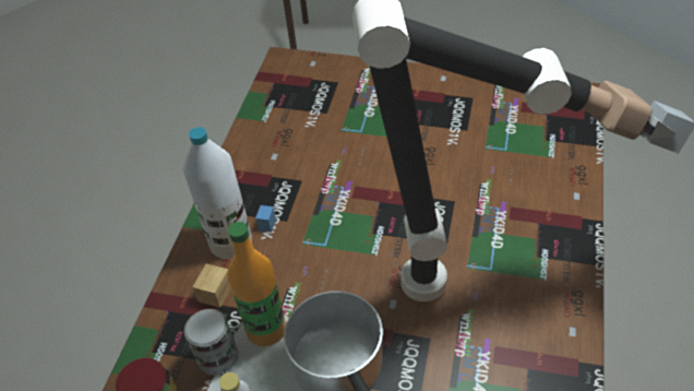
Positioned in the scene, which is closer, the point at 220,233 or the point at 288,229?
the point at 220,233

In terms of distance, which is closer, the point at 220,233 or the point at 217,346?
the point at 217,346

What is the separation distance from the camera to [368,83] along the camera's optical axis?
1.808m

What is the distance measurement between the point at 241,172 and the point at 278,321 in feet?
1.472

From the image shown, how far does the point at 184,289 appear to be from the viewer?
1.428m

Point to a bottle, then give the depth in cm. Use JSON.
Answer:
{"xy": [214, 191], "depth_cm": 131.9}

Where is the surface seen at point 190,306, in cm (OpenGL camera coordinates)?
(-30.1, -21.4, -140.1)

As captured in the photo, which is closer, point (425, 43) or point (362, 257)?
point (425, 43)

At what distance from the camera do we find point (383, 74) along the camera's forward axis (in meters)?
0.969

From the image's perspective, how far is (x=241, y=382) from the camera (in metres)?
1.155

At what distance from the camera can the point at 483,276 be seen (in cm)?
140.0

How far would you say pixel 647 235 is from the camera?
244.4cm

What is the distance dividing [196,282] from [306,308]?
23.0 centimetres

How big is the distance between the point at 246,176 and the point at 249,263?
480 millimetres

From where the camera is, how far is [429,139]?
5.460ft

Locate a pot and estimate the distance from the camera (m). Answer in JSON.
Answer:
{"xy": [336, 350], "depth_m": 1.311}

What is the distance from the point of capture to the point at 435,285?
4.437 feet

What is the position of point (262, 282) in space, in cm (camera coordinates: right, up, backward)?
(-14.0, -14.4, -119.4)

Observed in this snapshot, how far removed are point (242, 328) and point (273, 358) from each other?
0.300 ft
